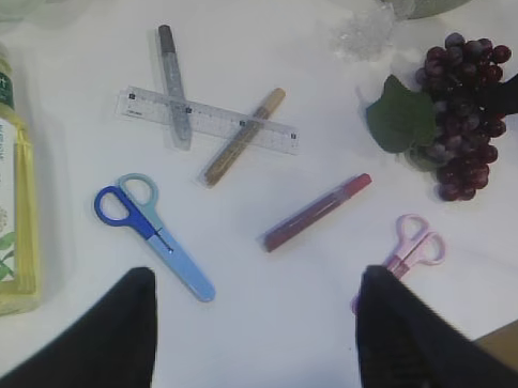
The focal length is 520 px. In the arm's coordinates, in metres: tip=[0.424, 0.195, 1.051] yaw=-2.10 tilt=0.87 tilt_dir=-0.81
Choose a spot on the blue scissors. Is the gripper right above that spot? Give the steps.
Blue scissors: pixel (154, 235)
Spot straight below the gripper: (122, 383)
Gap right in the picture ≈ 0.012 m
Gap up in the picture ≈ 0.107 m
Picture right, in the arm's axes = (cos(yaw), sin(yaw)) = (cos(-2.10), sin(-2.10)) = (-0.505, -0.863)
Picture up, in the arm's axes = (-sin(yaw), cos(yaw)) = (0.863, -0.505)
Move = gap right × picture right + gap up × picture up = 0.012 × (-0.505, -0.863) + 0.107 × (0.863, -0.505) = (0.086, -0.064) m
Target = tip + move = (0.424, 0.195) + (0.086, -0.064) = (0.510, 0.131) m
Distance to move = √(0.086² + (-0.064)²) = 0.107 m
Lined up (within 0.02 m)? 0.107 ≥ 0.02, so no
